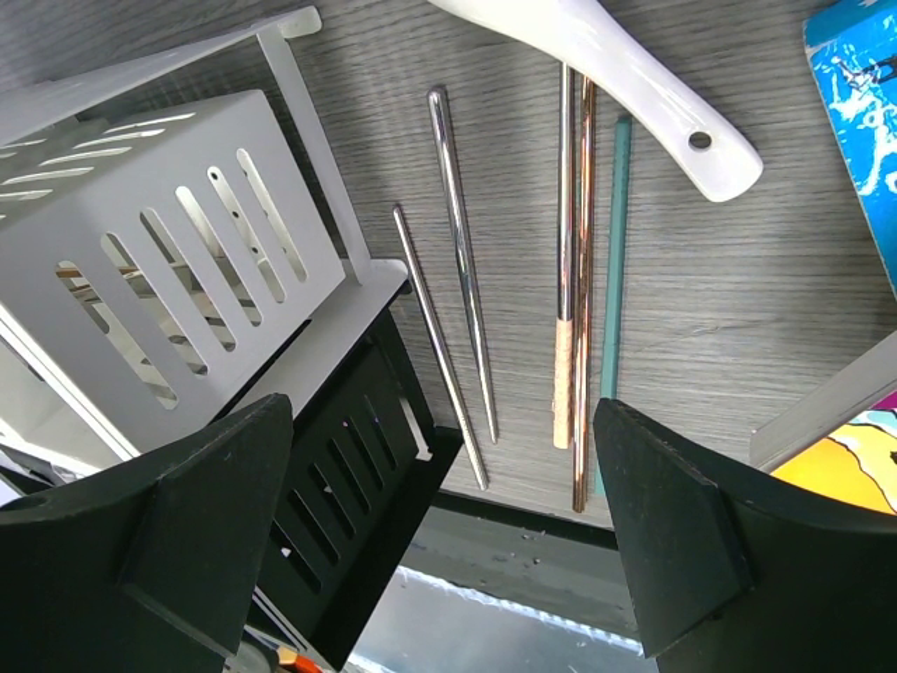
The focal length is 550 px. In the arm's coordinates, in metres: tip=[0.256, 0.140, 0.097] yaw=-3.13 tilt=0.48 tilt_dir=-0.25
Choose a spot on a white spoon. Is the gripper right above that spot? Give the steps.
White spoon: at (575, 31)
Where the gripper would land: (543, 247)
Offset right in the image ~ 0.004 m
Offset up in the image ~ 0.077 m
Image right, in the arm's axes = (cos(yaw), sin(yaw)) = (cos(-3.13), sin(-3.13)) = (-1.000, -0.012)
Image up, in the arm's axes = (-sin(yaw), cos(yaw)) = (0.012, -1.000)
Move = offset right * image right + offset up * image up = 0.004 * (-1.000, -0.012) + 0.077 * (0.012, -1.000) = (-0.003, -0.077) m
Goal = tip + move = (0.256, 0.140) + (-0.003, -0.077) = (0.253, 0.063) m
Distance to move = sqrt((-0.003)**2 + (-0.077)**2) = 0.077 m
Lined up (within 0.02 m)? 0.077 >= 0.02, so no
